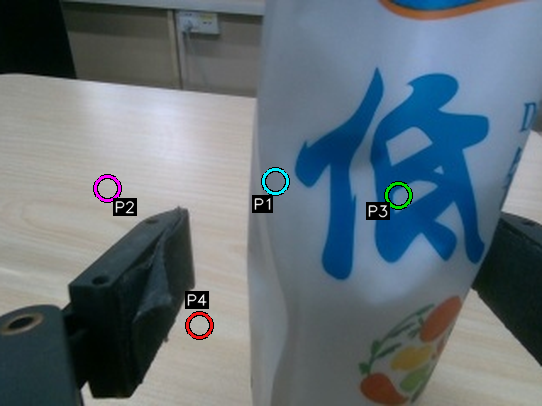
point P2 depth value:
0.292 metres
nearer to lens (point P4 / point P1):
point P1
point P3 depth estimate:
0.063 metres
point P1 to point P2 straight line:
0.260 metres
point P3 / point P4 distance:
0.138 metres
